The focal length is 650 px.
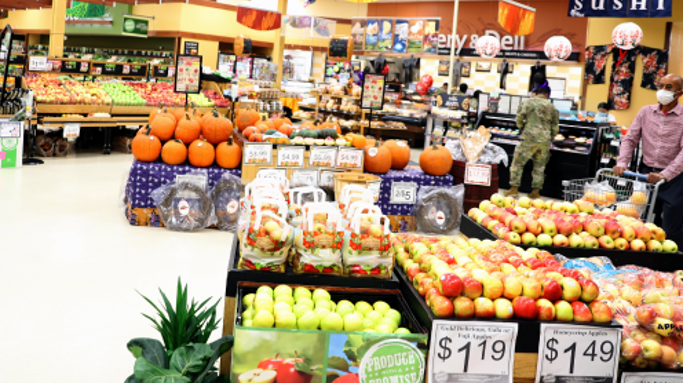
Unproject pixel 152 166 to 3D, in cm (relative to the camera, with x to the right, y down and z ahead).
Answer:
(-168, -23, 569)

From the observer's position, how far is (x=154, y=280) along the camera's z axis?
4.23 m

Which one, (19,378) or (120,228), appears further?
(120,228)

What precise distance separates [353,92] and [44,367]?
441 inches

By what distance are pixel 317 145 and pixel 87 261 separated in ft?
7.46

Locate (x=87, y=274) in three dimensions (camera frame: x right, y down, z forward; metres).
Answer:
(-1.68, 0.55, 4.23)

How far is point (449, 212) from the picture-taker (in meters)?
6.12

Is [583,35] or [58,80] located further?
[583,35]

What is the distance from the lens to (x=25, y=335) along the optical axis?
10.4 ft

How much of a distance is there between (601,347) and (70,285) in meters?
3.16

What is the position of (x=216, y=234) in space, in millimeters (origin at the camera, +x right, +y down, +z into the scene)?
(-1089, 378, 5642)

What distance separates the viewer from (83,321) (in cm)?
341

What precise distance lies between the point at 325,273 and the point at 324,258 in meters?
0.06

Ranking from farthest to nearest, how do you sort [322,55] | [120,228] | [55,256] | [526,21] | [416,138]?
[322,55]
[416,138]
[526,21]
[120,228]
[55,256]

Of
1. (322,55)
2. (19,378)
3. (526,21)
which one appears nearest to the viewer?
(19,378)

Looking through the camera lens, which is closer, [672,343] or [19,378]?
[672,343]

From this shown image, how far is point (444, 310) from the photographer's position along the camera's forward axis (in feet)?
6.21

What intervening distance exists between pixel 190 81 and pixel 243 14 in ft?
21.9

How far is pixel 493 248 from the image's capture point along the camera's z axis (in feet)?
8.61

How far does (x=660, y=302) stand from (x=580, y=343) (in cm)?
65

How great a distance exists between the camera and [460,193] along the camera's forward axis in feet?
20.0

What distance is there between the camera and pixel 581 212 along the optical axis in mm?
3778

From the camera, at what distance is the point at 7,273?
4.09 m
